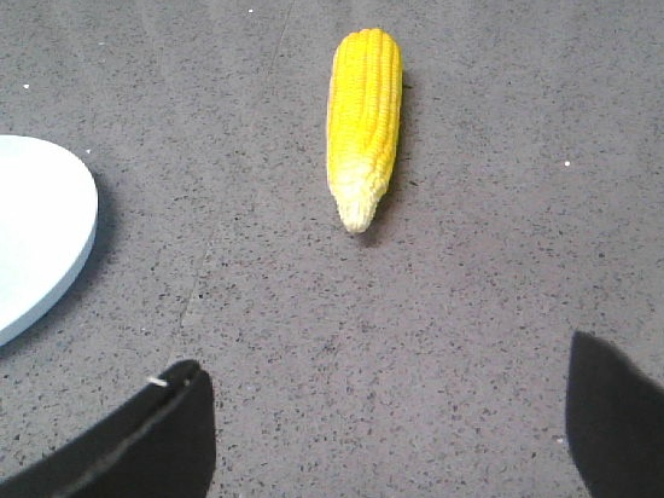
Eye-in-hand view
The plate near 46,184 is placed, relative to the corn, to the left in this shot.
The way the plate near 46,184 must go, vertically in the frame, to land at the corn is up.
